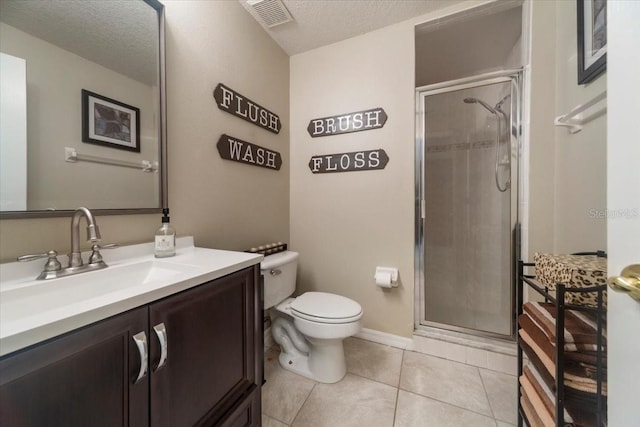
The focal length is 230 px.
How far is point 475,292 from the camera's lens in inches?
72.8

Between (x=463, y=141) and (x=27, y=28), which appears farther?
(x=463, y=141)

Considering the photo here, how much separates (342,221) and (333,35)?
1.47 m

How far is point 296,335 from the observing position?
5.04 feet

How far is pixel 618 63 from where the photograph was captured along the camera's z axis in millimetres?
459

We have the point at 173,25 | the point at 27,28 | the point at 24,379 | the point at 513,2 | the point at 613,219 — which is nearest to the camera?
the point at 24,379

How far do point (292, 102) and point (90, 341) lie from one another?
202 centimetres

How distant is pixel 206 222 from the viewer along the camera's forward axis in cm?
132

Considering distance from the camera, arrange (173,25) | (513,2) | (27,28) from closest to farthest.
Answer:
(27,28) < (173,25) < (513,2)

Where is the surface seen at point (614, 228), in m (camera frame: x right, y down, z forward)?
(0.61, 0.03, 0.47)

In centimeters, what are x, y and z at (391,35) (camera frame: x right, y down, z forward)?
(53, -133, 171)

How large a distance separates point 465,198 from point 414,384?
1.40 metres

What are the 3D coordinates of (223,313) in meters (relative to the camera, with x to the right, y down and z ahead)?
(-0.33, 0.34, 0.79)

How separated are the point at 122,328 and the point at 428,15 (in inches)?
91.7

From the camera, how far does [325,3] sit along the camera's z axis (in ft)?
4.96

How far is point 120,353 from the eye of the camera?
53 centimetres

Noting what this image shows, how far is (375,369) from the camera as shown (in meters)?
1.48

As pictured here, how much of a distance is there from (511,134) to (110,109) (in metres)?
2.27

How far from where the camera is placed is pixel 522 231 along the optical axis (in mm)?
1497

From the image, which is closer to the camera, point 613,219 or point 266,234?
point 613,219

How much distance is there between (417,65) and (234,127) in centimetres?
196

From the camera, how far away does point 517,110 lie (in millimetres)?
1522

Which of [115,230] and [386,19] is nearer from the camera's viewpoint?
[115,230]
